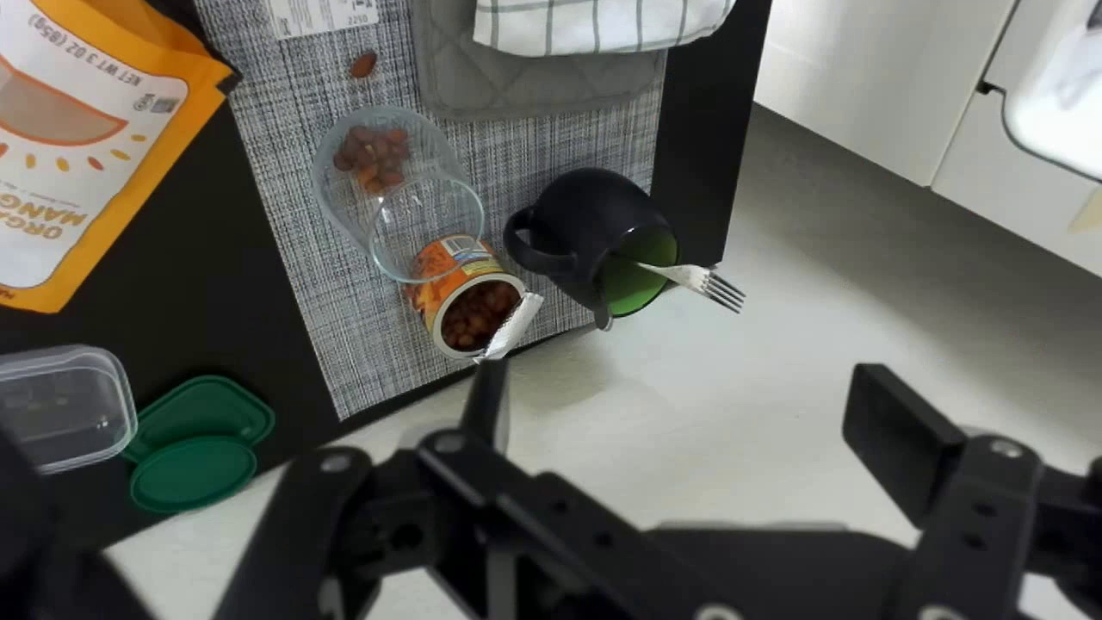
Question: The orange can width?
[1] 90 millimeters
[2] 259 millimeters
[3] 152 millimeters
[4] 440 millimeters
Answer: [1] 90 millimeters

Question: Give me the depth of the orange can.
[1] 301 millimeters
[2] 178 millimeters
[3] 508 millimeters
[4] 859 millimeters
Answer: [3] 508 millimeters

